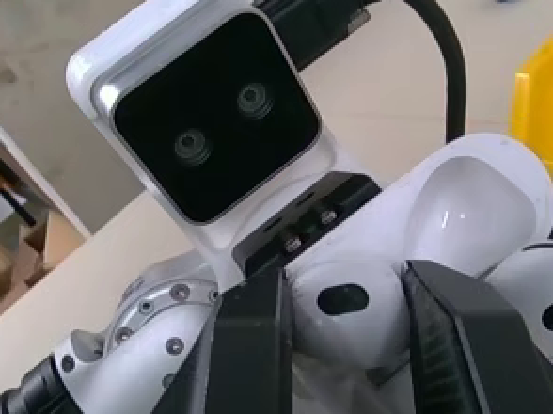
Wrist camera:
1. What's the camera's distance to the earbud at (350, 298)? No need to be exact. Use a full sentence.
The earbud at (350, 298) is at a depth of 10 centimetres.
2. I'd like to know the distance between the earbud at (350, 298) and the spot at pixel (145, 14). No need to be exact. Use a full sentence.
A string stretched from the earbud at (350, 298) to the spot at pixel (145, 14) would measure 10 centimetres.
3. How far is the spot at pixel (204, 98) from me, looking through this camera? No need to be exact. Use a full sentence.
In camera coordinates, the spot at pixel (204, 98) has a depth of 17 centimetres.
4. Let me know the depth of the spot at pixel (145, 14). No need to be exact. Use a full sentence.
From where the picture was taken, the spot at pixel (145, 14) is about 17 centimetres away.
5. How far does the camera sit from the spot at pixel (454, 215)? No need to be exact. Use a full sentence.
The distance from the camera to the spot at pixel (454, 215) comes out to 11 centimetres.
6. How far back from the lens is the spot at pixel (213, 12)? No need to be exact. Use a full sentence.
From where the picture was taken, the spot at pixel (213, 12) is about 17 centimetres away.
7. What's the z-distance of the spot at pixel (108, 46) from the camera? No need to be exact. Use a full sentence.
From the viewpoint of this photo, the spot at pixel (108, 46) is 17 centimetres away.
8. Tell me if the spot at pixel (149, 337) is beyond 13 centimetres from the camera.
yep
